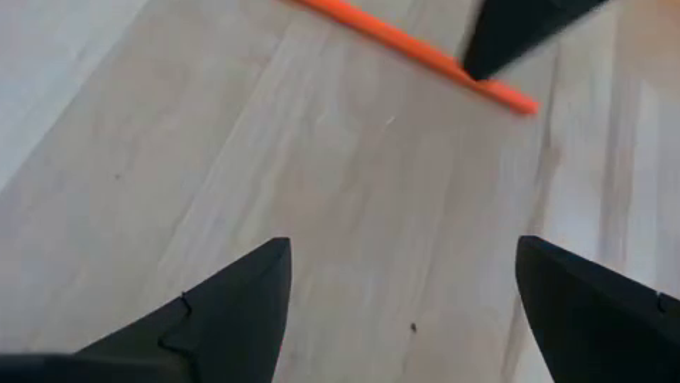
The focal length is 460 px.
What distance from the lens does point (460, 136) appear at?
0.694 feet

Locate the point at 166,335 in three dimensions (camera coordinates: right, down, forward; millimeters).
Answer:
(-23, 19, 64)

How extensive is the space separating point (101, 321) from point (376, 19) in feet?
0.53

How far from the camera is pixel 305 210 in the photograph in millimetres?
171

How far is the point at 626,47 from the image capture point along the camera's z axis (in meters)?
0.29

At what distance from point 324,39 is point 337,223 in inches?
3.13

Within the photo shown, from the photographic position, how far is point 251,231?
161 mm

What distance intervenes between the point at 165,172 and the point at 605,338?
0.13 m

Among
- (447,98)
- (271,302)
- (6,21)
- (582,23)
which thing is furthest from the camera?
(582,23)

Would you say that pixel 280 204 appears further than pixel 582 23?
No

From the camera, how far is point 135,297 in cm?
14.1

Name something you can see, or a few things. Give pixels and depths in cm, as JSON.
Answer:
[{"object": "orange pencil", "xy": [369, 24], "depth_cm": 20.5}]

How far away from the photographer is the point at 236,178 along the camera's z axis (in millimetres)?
163

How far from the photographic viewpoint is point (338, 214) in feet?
0.58

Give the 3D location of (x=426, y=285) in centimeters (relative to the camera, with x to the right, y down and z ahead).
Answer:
(3.5, 3.8, 18.3)

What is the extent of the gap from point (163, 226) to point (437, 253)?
0.10m

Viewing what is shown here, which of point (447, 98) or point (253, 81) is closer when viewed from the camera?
point (253, 81)

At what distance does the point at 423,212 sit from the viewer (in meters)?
0.19
